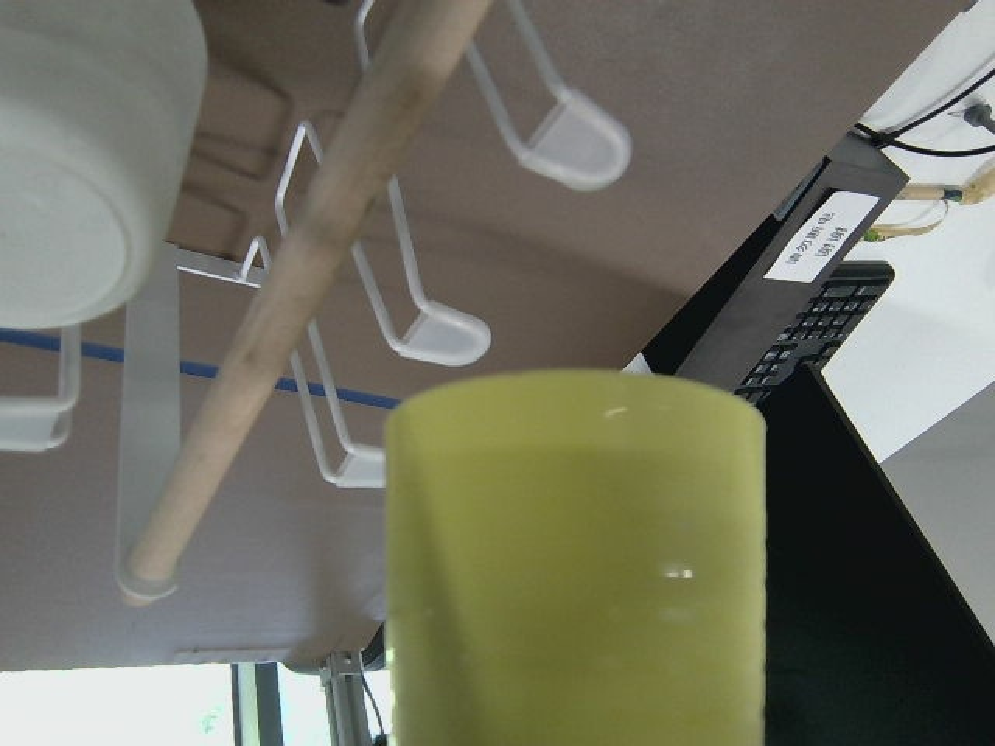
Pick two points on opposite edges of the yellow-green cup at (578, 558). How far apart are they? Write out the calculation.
Physical size ≈ 6.1 cm
Endpoints: (387, 558), (764, 558)
Size in pixels = 764 - 387 = 377 px
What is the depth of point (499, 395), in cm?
10.7
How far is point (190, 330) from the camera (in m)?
0.379
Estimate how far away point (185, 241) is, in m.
0.339
